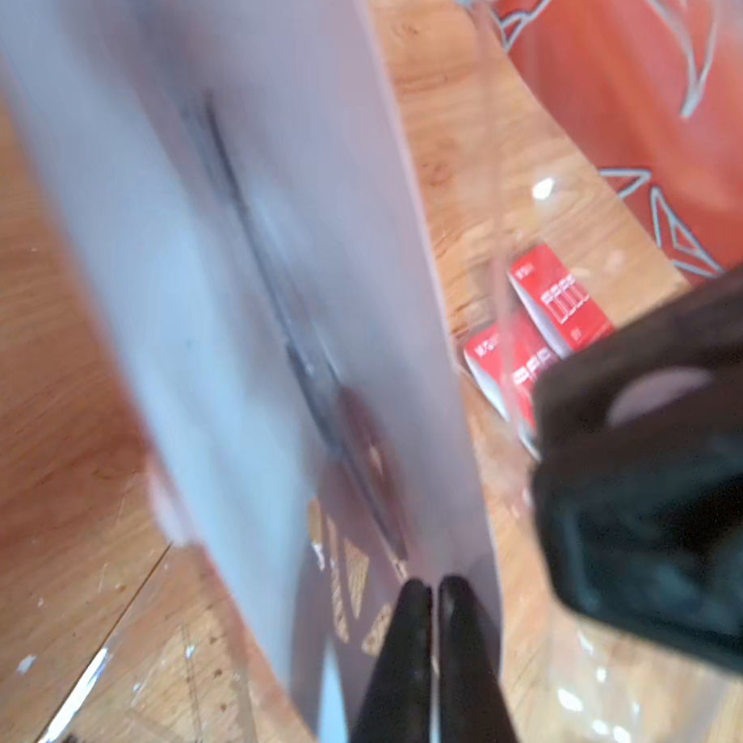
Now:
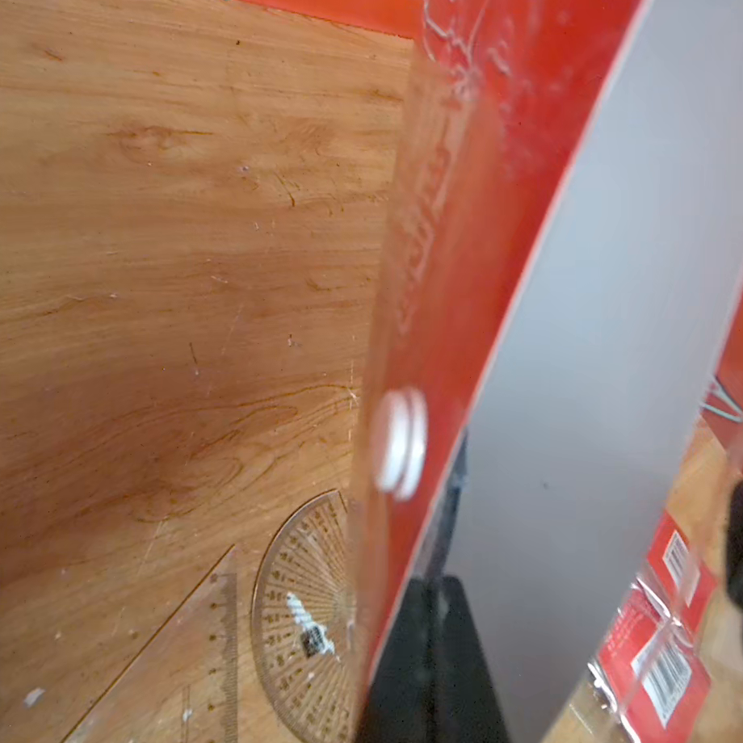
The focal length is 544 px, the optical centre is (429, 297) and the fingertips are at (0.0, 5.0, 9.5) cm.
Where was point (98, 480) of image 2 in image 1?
[55, 444]
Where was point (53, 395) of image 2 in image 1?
out of view
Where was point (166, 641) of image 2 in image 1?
[157, 588]
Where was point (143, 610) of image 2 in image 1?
[127, 562]
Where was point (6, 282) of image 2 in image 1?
out of view
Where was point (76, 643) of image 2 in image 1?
[61, 606]
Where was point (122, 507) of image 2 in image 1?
[86, 467]
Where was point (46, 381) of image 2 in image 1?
out of view
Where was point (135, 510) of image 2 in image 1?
[100, 467]
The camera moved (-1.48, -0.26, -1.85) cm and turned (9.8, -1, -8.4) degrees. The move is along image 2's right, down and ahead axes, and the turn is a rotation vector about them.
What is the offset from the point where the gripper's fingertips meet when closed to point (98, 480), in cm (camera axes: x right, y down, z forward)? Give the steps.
In image 1: (55, 444)
Lens distortion: small
Corrected for the turn = (55, 444) rotated by (-9.8, 1, 8.4) degrees = (24, 487)
Parallax in x = 24 − 98 = -74 px
Pixels from centre = 24 − 429 = -405 px
Depth = (focal length × move right − pixels from centre × move ahead) / parallax = (544 × (-1.48) − (-405) × (-1.85)) / (-74) = (-805.12 − 749.25) / (-74) = -1554.37 / (-74) = 21.0 cm
Right of the camera ≈ -12.9 cm
Down from the camera ≈ 6.6 cm
Offset = (right, down, depth) − fingertips = (-12.9, 6.6, 21.0) − (0.0, 5.0, 9.5) = (-12.9, 1.6, 11.5) cm
Is that point where the fingertips would close? no
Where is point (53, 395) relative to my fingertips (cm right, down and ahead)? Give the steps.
In image 1: out of view, so can't triangulate
Estimated depth ≈ 22.0 cm
Right of the camera ≈ -15.3 cm
Down from the camera ≈ 3.7 cm
Offset = (right, down, depth) − fingertips = (-15.3, 3.7, 22.0) − (0.0, 5.0, 9.5) = (-15.3, -1.3, 12.5) cm
Is that point where the fingertips would close? no
